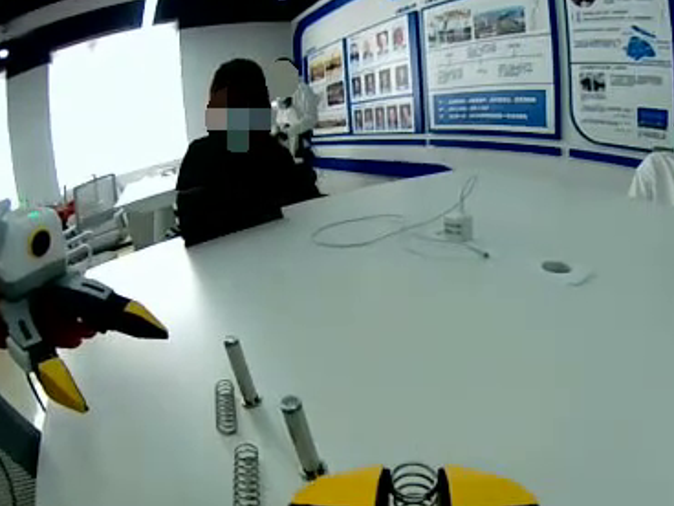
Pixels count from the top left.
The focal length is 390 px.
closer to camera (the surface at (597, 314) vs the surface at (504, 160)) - The surface at (597, 314).
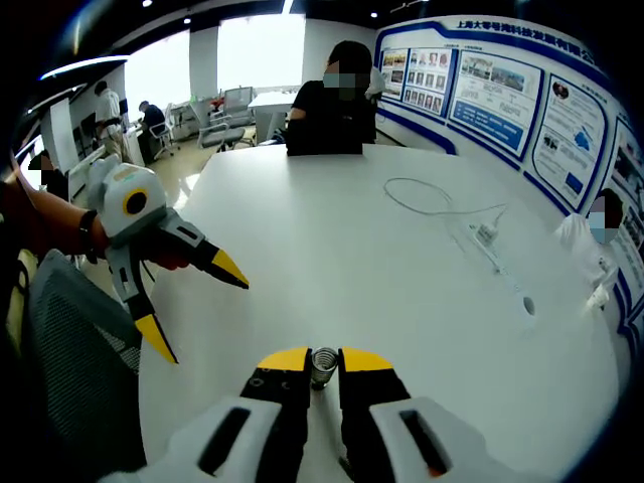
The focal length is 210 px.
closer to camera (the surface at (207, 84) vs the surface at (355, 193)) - The surface at (355, 193).
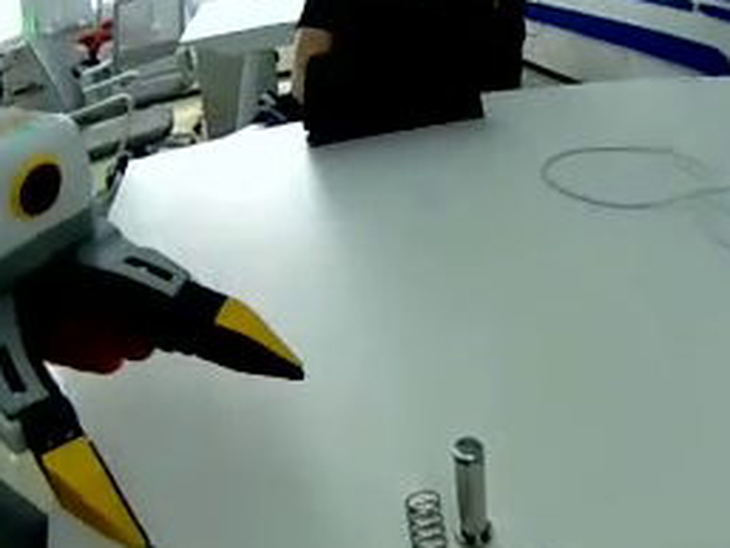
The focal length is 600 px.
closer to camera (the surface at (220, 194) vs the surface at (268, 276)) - The surface at (268, 276).
